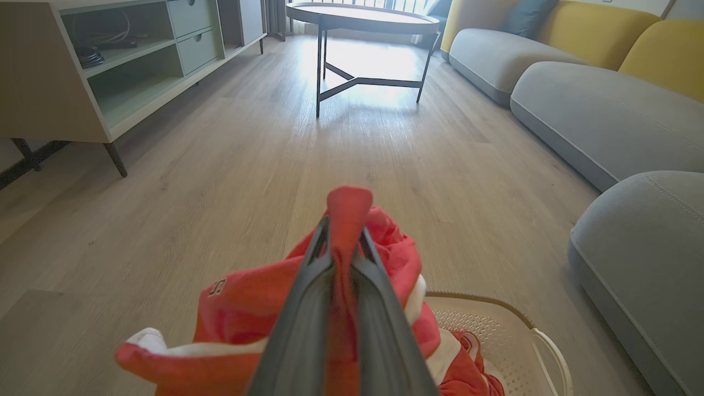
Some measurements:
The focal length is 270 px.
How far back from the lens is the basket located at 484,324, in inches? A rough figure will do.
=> 20 in
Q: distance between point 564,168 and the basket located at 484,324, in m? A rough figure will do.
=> 1.07 m
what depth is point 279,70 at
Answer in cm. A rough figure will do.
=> 202 cm
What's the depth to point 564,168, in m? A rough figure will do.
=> 1.20 m
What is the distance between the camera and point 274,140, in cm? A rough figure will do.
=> 121 cm
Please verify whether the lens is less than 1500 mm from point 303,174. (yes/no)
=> yes
